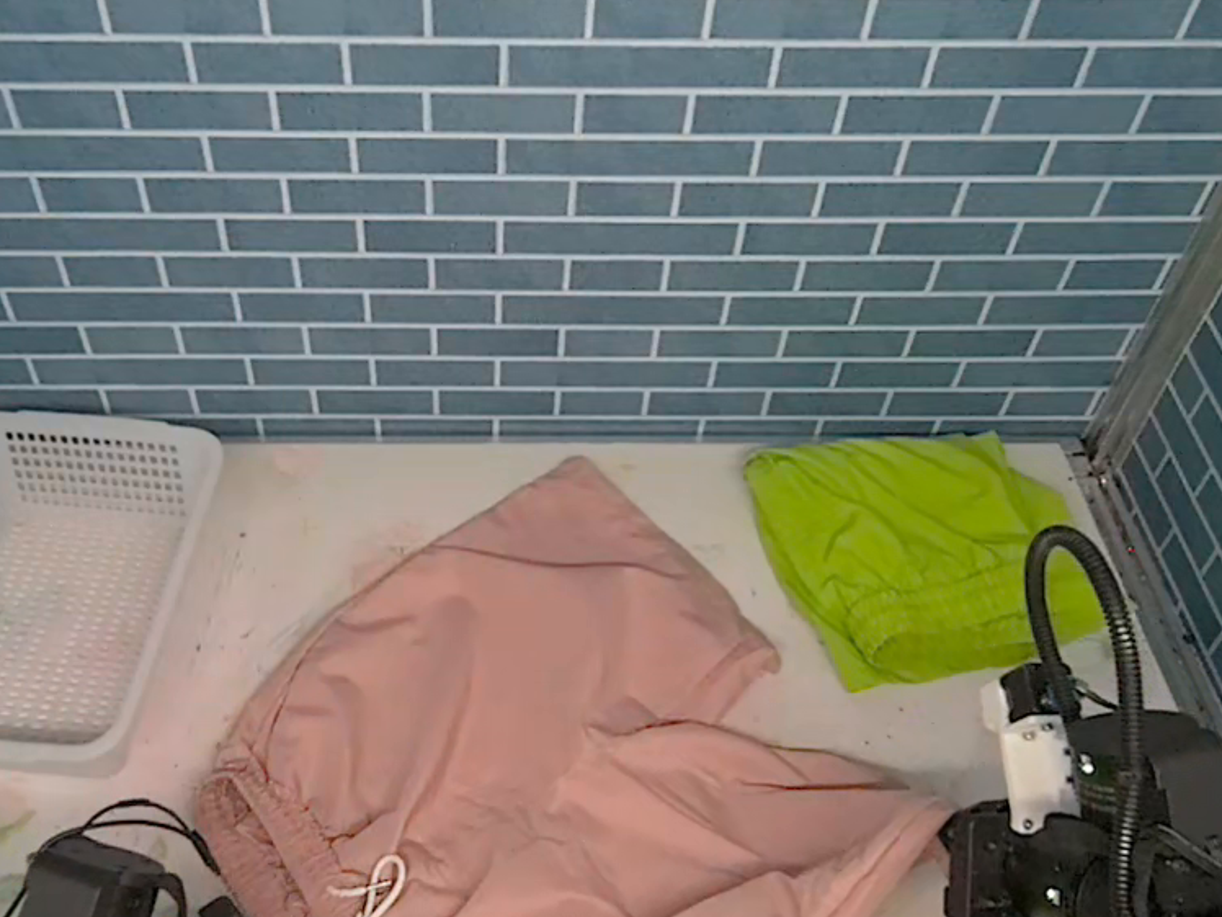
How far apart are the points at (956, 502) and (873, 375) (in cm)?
16.3
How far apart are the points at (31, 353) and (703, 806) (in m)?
0.791
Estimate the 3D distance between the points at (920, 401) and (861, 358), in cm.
9.5
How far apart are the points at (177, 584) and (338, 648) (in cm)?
15.6
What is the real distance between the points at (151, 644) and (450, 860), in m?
0.294
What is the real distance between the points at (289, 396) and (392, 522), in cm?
18.8
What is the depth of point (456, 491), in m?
1.213
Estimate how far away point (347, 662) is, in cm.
105.6
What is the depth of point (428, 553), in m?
1.151
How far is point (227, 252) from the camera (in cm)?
111.4
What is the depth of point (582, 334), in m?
1.183
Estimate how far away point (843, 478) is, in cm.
115.5
